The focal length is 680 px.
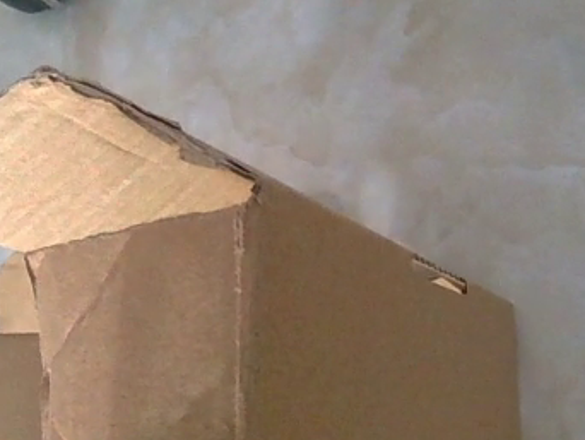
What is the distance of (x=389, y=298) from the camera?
0.126 m

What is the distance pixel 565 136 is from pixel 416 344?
119mm

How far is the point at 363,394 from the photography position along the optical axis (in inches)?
4.33

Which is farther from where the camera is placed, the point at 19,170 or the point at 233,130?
the point at 233,130

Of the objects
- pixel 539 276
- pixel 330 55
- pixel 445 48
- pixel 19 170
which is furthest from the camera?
pixel 330 55

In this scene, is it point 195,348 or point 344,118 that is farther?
point 344,118

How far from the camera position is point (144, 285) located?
9.5cm

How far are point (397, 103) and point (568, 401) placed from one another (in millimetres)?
121

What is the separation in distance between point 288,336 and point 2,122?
0.205ft

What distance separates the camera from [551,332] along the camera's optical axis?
207mm

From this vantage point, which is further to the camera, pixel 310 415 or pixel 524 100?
pixel 524 100

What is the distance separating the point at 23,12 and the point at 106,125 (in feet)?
1.099

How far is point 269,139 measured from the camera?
28.2 cm

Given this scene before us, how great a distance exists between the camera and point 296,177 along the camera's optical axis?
27.0cm

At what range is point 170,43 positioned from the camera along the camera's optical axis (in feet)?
1.071

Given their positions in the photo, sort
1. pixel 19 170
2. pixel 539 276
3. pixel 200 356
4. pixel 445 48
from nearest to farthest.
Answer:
pixel 200 356
pixel 19 170
pixel 539 276
pixel 445 48

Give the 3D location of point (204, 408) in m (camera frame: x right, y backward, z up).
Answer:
(-0.011, -0.086, -0.024)

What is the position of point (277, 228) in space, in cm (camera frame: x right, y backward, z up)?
(-0.2, -9.4, -0.1)

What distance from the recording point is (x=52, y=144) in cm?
11.6

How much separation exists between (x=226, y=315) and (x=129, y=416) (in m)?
0.021

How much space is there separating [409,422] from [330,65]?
0.180 meters

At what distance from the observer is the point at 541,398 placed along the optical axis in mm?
204

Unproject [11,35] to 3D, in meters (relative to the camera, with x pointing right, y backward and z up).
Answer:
(-0.164, -0.398, 0.107)
